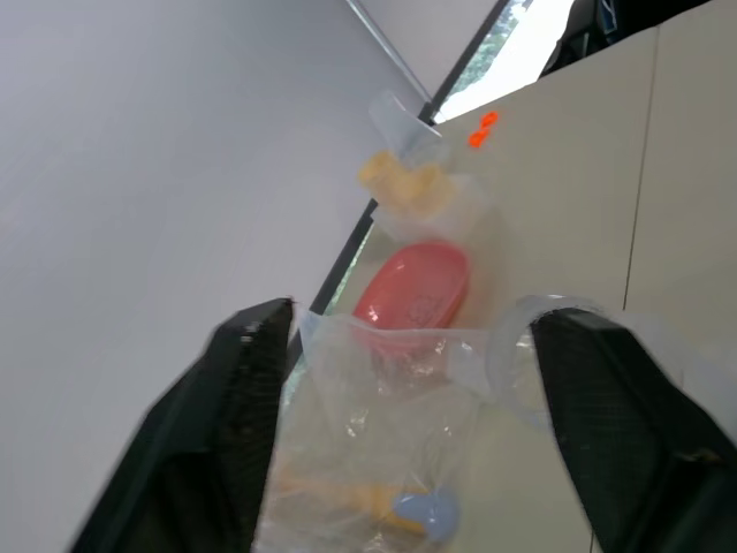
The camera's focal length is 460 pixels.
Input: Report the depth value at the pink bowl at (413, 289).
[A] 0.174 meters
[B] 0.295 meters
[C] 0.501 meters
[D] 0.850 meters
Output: C
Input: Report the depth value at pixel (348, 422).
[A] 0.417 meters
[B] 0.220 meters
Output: A
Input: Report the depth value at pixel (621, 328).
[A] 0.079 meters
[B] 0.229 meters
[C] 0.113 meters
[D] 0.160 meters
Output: A
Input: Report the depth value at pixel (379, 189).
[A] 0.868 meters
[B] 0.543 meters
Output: B
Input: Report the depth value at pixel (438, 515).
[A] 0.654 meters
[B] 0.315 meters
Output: B
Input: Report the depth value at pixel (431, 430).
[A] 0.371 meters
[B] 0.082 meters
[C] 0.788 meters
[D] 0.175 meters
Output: A
